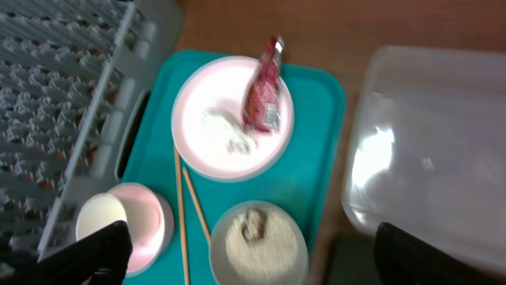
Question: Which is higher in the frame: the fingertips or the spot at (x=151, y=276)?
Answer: The fingertips

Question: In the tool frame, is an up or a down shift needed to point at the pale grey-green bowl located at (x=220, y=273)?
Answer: Down

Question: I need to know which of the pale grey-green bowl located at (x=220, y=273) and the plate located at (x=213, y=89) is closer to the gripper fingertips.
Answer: The pale grey-green bowl

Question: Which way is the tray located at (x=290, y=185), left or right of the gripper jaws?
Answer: Right

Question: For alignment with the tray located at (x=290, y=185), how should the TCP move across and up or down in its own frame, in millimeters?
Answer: 54 mm to the right; 133 mm down

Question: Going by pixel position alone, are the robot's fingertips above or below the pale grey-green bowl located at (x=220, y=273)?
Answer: Above

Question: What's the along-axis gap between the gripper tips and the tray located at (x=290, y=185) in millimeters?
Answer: 228 mm

